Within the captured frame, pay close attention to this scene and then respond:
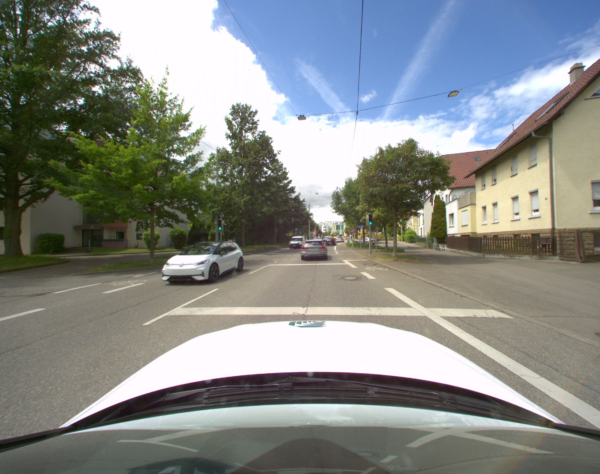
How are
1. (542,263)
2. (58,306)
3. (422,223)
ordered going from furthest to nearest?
(422,223) → (542,263) → (58,306)

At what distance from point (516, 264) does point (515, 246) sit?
3.37m

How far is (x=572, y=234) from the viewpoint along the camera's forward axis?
12035 millimetres

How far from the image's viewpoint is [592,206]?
1190cm

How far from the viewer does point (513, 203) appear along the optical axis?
16.3 metres

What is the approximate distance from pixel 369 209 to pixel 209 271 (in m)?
16.2

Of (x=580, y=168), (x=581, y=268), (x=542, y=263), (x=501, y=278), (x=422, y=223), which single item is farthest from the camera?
(x=422, y=223)

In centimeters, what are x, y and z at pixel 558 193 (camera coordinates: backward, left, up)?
(-1231, -1394, 228)

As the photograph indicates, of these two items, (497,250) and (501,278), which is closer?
(501,278)

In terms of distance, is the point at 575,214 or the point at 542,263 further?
the point at 575,214

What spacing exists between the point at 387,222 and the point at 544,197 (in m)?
10.1

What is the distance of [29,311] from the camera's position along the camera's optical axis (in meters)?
5.24

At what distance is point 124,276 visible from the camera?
33.5 ft

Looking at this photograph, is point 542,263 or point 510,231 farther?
point 510,231

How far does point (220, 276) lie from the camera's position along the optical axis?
29.5 feet

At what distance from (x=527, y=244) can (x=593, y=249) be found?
2638 millimetres

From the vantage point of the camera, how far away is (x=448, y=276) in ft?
27.5

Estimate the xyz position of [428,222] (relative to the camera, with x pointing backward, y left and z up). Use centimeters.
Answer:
(-4542, -2513, 273)

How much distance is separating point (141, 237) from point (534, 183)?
3599 centimetres

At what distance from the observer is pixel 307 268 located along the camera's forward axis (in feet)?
37.3

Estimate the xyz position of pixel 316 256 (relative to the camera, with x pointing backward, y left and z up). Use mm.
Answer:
(-15181, -799, -1408)

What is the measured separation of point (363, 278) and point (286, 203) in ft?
111

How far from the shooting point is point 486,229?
2027 centimetres
